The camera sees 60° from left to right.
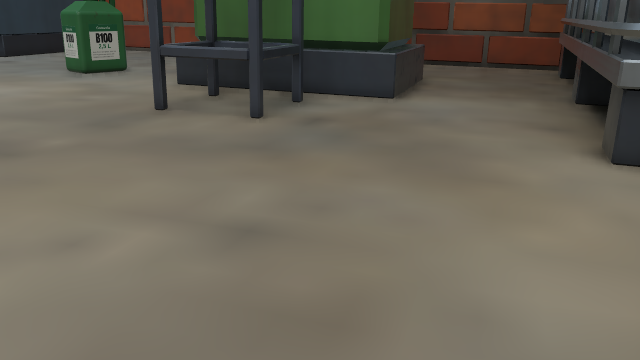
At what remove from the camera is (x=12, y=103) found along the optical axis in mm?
1098

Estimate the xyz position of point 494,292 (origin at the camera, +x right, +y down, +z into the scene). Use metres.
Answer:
(0.122, 0.078, 0.388)

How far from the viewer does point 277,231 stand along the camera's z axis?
1.602ft

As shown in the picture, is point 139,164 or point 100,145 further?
point 100,145

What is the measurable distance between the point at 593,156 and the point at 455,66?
132.4 centimetres

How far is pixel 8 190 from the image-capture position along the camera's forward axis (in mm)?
583

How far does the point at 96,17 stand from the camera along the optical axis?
1.576 metres

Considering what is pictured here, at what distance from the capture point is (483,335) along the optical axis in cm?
33.6

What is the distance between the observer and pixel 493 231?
0.497 meters

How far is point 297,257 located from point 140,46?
2259 millimetres

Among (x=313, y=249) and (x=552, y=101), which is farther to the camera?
(x=552, y=101)

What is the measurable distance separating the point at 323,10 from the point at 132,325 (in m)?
1.053

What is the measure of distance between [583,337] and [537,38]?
1.798 metres

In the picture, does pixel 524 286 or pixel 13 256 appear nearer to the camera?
pixel 524 286

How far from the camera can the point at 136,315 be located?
35.1 cm

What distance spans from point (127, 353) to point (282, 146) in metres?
0.505

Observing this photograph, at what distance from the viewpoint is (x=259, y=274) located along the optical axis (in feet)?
1.340

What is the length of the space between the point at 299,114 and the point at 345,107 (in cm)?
12.6

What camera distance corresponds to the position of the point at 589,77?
119.3 centimetres

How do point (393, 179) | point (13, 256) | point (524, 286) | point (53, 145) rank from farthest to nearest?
point (53, 145) → point (393, 179) → point (13, 256) → point (524, 286)

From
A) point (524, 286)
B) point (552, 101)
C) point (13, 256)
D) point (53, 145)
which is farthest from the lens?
point (552, 101)

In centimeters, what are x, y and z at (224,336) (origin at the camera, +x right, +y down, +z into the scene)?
(-5.7, 9.3, 33.0)

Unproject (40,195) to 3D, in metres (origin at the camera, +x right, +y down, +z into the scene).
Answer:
(-0.286, 0.016, 0.569)
